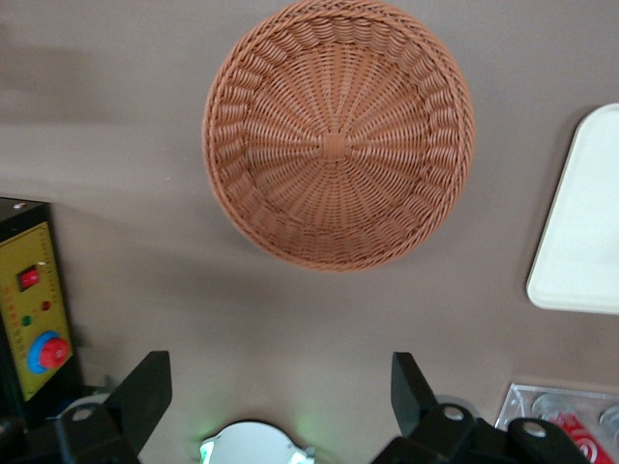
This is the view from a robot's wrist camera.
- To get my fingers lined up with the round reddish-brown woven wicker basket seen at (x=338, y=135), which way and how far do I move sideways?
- The lateral shift required before the jaws line up with the round reddish-brown woven wicker basket seen at (x=338, y=135) is 5 cm right.
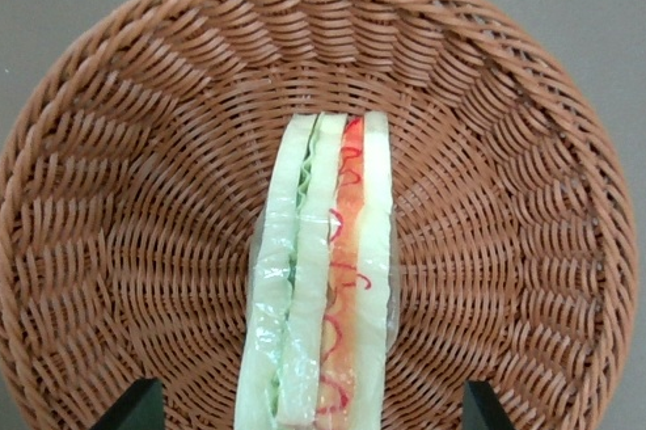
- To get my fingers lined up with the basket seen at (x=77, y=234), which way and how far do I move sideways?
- The lateral shift required before the jaws line up with the basket seen at (x=77, y=234) is 12 cm left.
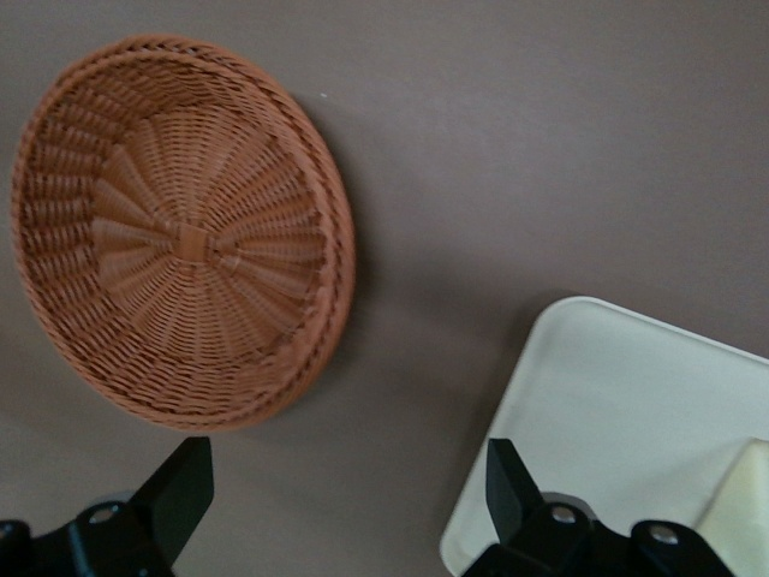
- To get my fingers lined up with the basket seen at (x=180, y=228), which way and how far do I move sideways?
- The lateral shift required before the jaws line up with the basket seen at (x=180, y=228) is 16 cm left.
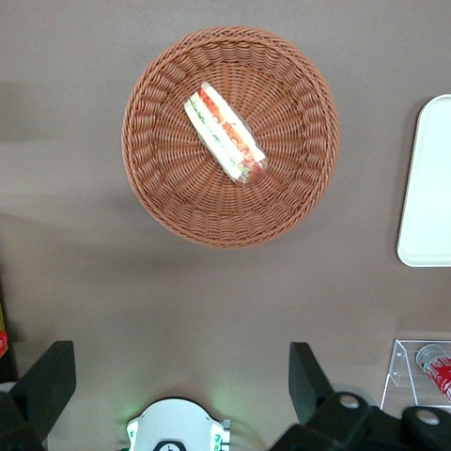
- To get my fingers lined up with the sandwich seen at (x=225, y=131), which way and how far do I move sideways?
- The lateral shift required before the jaws line up with the sandwich seen at (x=225, y=131) is 3 cm right.
